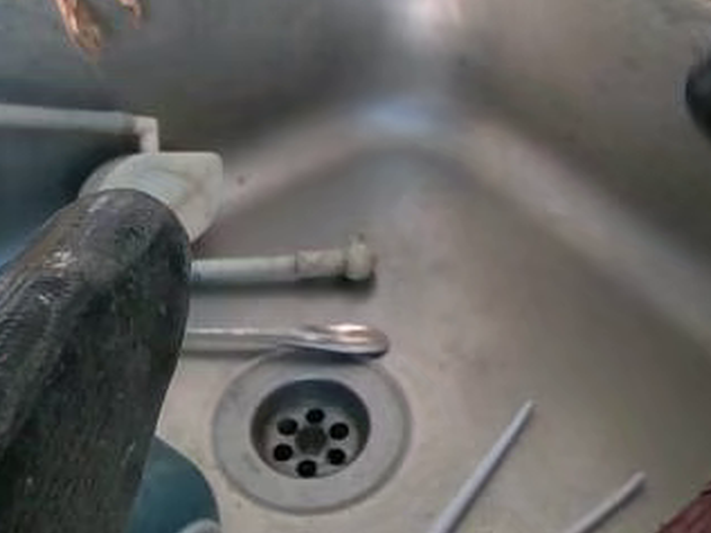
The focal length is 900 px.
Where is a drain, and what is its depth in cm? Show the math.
Location: (309, 432)
Edges: (214, 423), (403, 447)
Span in the image = √((403 - 214)² + (447 - 423)²) = 191 px
Real span ≈ 8.3 cm
Depth = focal length × real span / span in the image = 900 × 8.3 / 191 = 39.1 cm
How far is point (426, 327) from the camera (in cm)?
43.8
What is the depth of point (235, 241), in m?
0.466
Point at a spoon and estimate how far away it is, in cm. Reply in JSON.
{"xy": [345, 340], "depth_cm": 42.4}
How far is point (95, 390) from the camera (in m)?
0.076
